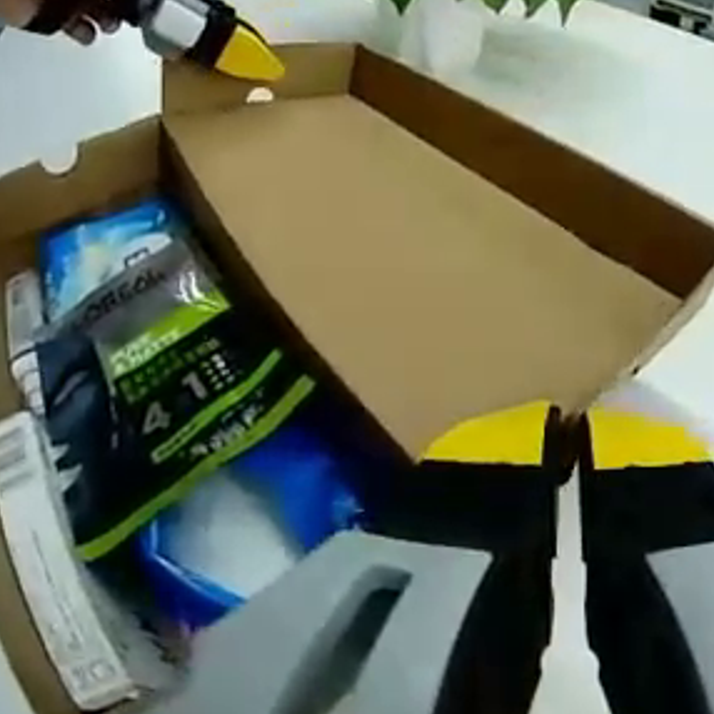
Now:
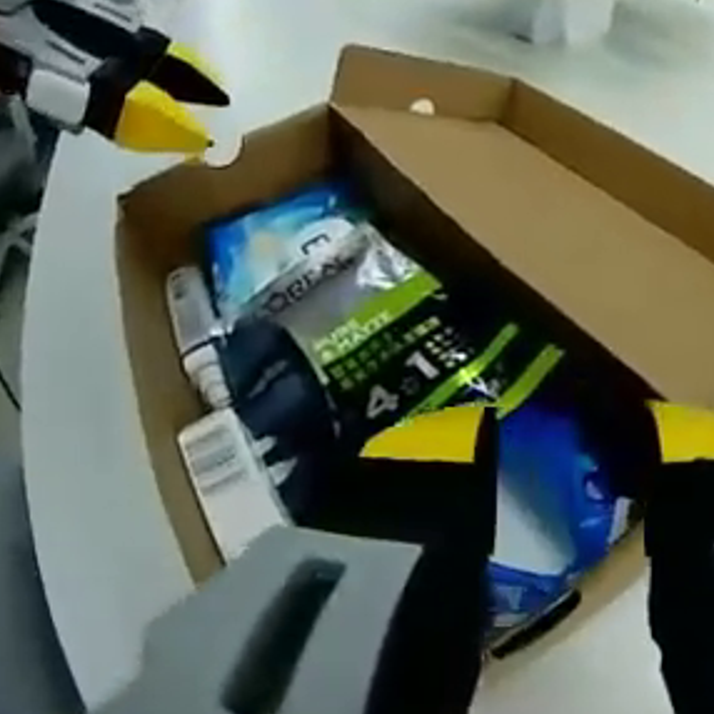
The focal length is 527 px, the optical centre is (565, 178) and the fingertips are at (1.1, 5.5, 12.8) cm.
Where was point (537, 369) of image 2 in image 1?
[290, 398]
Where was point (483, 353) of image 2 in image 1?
[249, 377]
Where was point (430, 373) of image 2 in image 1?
[201, 393]
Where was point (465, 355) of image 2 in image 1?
[234, 378]
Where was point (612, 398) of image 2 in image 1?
[361, 431]
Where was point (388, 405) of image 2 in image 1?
[161, 422]
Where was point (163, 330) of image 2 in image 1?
out of view
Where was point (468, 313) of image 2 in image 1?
[243, 337]
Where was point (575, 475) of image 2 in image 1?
[323, 504]
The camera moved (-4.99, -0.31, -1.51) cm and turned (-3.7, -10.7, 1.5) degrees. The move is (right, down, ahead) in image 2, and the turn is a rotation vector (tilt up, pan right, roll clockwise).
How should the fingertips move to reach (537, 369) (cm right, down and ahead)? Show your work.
In image 1: (290, 398)
Lens distortion: too large to triangulate
Depth by eye ≈ 18.2 cm
Right of the camera ≈ -1.0 cm
Down from the camera ≈ 6.9 cm
From the fingertips = (right, down, depth) - fingertips = (-1.0, 6.9, 18.2) - (1.1, 5.5, 12.8) = (-2.1, 1.4, 5.4) cm
If I closed now, would that point be between the fingertips? no
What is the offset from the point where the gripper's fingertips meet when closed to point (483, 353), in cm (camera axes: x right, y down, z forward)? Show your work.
In image 1: (249, 377)
Lens distortion: too large to triangulate
Depth by eye ≈ 19.5 cm
Right of the camera ≈ -3.2 cm
Down from the camera ≈ 6.8 cm
From the fingertips = (right, down, depth) - fingertips = (-3.2, 6.8, 19.5) - (1.1, 5.5, 12.8) = (-4.3, 1.3, 6.7) cm
If I closed now, would that point be between the fingertips? no
